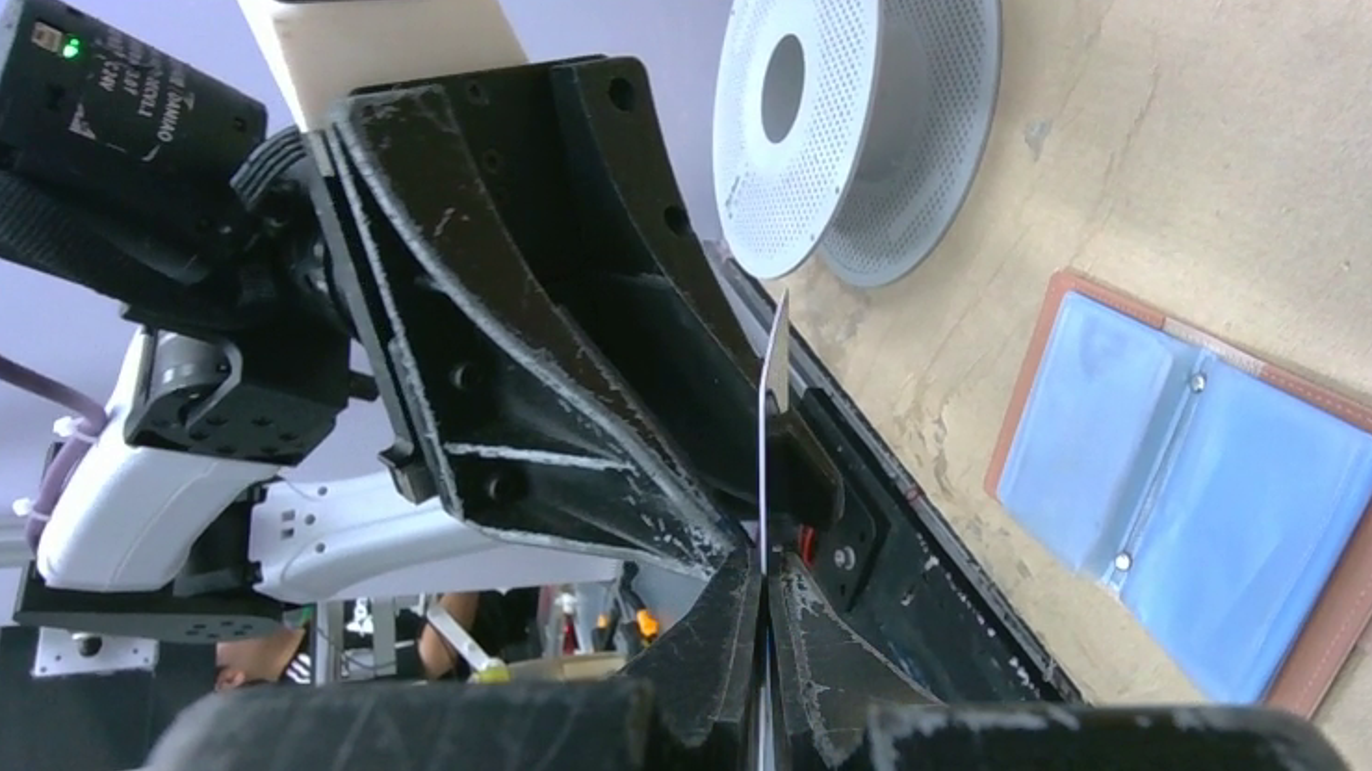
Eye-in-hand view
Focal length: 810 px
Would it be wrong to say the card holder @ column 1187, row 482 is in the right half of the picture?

no

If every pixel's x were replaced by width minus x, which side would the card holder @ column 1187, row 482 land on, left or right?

left

